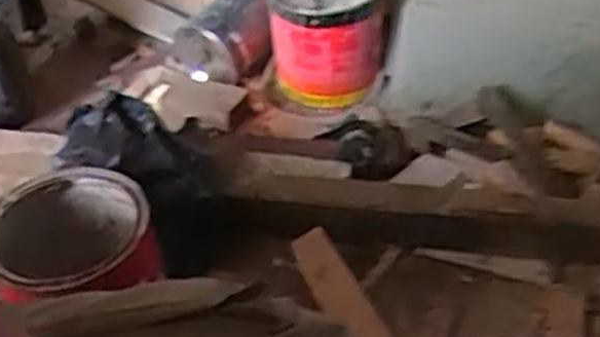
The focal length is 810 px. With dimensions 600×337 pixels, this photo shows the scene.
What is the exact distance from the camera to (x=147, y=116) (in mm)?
857

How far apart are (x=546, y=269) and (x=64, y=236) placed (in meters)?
0.51

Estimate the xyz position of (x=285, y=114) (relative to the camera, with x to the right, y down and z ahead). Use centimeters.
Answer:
(-2.0, -7.2, 107.8)

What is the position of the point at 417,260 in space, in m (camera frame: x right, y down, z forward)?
(0.127, 0.099, 0.872)

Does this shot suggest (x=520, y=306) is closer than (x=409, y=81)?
Yes

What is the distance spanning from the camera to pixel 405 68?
1.12 m

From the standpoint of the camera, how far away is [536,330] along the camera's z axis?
79.6 cm

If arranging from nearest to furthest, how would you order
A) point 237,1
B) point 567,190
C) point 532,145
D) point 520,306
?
point 520,306
point 567,190
point 532,145
point 237,1

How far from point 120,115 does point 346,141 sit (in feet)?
0.89

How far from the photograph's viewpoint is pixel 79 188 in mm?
787

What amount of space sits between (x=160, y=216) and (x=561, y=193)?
435mm

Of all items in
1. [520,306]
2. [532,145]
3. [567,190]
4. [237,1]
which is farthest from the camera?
[237,1]

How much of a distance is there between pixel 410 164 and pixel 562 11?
0.946 feet

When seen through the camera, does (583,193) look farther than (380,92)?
No

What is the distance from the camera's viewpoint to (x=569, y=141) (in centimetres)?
98.5

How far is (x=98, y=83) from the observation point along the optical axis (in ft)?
3.91

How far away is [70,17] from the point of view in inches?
49.28

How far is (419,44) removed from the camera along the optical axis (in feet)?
3.61

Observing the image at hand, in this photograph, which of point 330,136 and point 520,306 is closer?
point 520,306

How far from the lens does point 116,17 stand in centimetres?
124.7

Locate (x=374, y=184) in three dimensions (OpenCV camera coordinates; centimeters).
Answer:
(8.0, 1.7, 87.1)

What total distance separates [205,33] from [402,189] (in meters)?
0.40

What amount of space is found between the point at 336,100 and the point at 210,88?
0.17 meters
